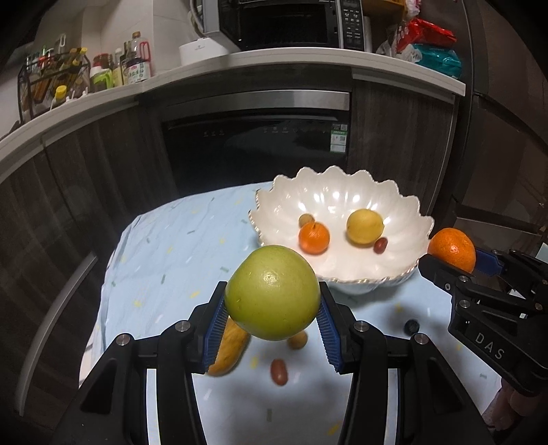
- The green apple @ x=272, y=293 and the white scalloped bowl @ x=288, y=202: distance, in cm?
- 30.1 centimetres
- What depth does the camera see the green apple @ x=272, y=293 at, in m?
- 0.084 metres
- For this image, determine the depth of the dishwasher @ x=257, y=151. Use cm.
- 58.1 centimetres
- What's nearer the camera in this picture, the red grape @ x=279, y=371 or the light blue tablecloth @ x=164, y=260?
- The red grape
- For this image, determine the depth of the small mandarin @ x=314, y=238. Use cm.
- 29.2 centimetres
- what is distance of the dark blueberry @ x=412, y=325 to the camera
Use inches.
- 7.6 inches
